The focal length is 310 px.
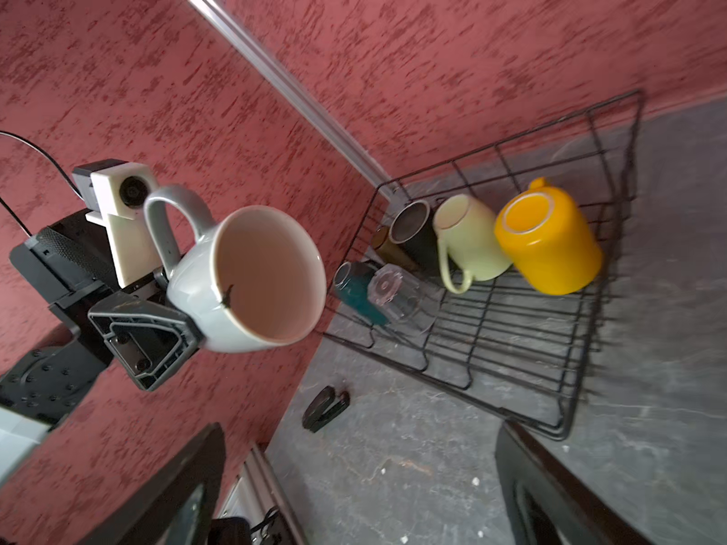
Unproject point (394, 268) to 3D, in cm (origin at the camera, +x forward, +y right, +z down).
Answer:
(47.5, 4.8, -0.7)

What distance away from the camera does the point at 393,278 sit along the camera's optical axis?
46.8 cm

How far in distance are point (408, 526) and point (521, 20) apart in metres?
0.636

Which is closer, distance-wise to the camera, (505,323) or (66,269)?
(66,269)

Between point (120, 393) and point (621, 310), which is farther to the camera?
point (120, 393)

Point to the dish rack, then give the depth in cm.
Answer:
[515, 332], 41.0 cm

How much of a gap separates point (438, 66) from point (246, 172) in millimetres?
455

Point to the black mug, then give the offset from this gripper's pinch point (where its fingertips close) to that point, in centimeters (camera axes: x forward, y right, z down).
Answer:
(413,230), offset (37.7, 7.9, -10.9)

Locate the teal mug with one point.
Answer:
(355,294)

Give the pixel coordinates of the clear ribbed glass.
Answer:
[397,293]

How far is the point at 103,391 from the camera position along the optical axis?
580 mm

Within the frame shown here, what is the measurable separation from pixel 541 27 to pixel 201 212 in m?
0.496

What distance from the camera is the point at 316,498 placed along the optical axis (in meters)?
0.519

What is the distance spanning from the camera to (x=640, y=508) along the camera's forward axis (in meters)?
0.261

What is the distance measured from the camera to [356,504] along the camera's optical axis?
45.7 cm

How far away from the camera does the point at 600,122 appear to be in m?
0.478

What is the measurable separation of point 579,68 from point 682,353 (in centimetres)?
36.8

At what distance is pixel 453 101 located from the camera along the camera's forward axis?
574mm

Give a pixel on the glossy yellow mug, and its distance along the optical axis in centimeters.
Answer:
(548, 236), 30.9 centimeters

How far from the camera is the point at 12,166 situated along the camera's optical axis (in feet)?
1.632

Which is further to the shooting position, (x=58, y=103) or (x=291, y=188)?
(x=291, y=188)

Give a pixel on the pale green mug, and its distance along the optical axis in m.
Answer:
(472,240), 0.403 m

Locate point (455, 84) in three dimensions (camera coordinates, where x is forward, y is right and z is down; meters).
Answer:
(0.543, 0.162, -0.313)
